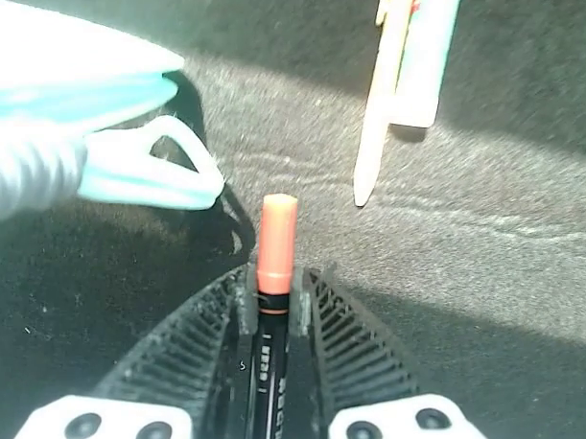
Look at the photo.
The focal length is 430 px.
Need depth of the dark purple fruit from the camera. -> The camera can't see the dark purple fruit from here.
Find a yellow pen. Give the pixel, then the depth in centimetres. -> (378, 114), 22.2 centimeters
Depth ordering question: point (354, 384) in front of point (469, 186) relative to the camera? -> Yes.
